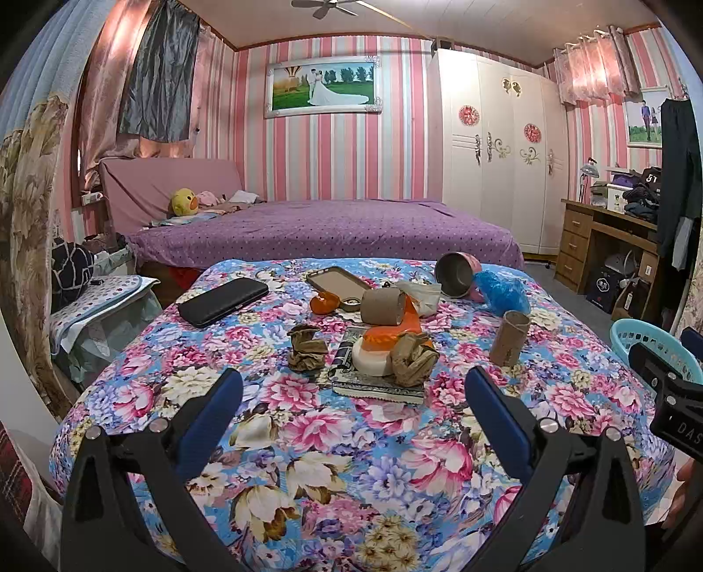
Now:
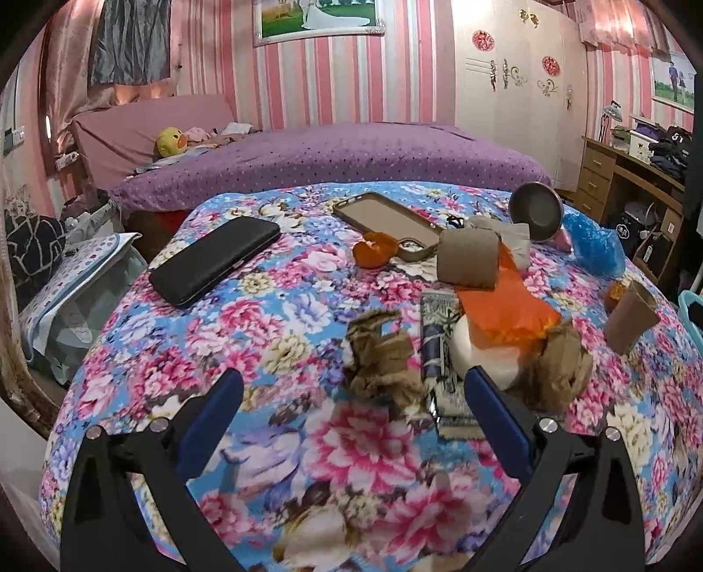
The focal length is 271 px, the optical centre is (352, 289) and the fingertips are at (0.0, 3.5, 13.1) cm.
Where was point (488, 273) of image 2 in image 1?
[390, 315]
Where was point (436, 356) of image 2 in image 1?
[342, 356]
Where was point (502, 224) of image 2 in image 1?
[418, 285]
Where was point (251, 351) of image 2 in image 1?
[241, 350]
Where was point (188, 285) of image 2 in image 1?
[204, 315]
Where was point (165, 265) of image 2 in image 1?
[188, 301]
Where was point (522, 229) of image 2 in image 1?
[434, 288]
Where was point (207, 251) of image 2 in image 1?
[218, 296]
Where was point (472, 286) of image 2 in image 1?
[383, 324]
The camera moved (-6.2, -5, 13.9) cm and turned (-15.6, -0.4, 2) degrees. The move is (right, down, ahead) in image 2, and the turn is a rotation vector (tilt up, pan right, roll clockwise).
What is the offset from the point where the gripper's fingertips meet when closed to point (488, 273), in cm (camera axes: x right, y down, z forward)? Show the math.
Match in image 1: (390, 315)
Lens distortion: too large to triangulate
Depth by eye ≈ 20.8 cm
Right of the camera ≈ 11.5 cm
Down from the camera ≈ -1.4 cm
From the fingertips = (right, down, depth) - fingertips = (11.5, -1.4, 20.8) - (0.0, 3.5, 13.1) = (11.5, -4.9, 7.7) cm
Would closing now pinch that exact spot? no
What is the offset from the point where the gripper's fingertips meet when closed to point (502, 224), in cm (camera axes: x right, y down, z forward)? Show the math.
Match in image 1: (418, 285)
Lens distortion: too large to triangulate
Depth by eye ≈ 26.3 cm
Right of the camera ≈ 16.7 cm
Down from the camera ≈ -7.2 cm
From the fingertips = (right, down, depth) - fingertips = (16.7, -7.2, 26.3) - (0.0, 3.5, 13.1) = (16.7, -10.7, 13.2) cm
Would closing now pinch that exact spot? no
